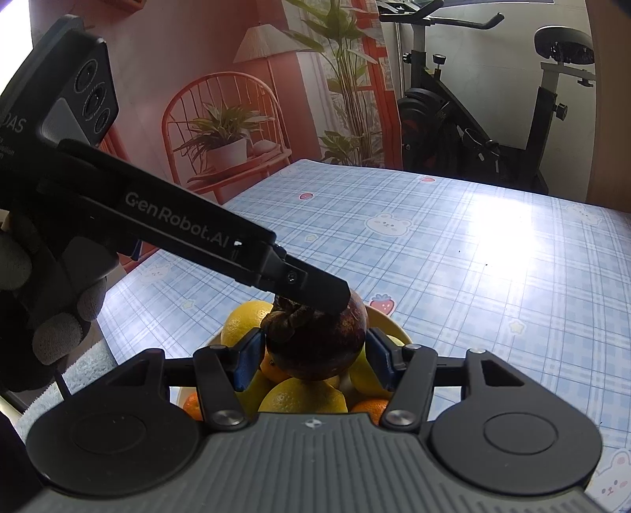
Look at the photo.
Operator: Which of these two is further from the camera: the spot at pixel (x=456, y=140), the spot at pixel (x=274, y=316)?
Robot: spot at pixel (x=456, y=140)
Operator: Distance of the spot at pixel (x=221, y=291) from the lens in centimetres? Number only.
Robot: 36.4
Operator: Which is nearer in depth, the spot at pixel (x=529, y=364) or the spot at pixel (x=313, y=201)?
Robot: spot at pixel (x=529, y=364)
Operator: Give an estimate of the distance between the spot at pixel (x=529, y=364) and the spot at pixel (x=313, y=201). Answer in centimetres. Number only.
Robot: 41.8
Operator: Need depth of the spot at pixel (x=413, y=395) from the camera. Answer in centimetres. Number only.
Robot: 6.6
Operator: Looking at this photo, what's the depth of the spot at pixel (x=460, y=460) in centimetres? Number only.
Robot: 4.0
